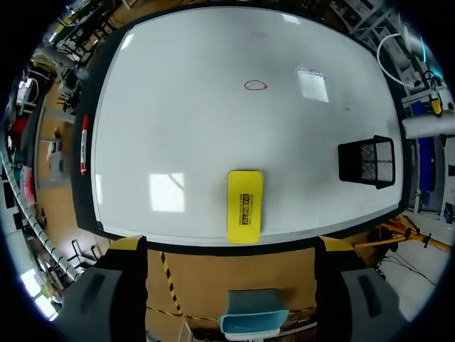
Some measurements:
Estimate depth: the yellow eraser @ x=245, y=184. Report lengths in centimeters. Estimated at 20.6 centimeters.
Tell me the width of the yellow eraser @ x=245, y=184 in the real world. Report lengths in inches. Roughly 1.9 inches.
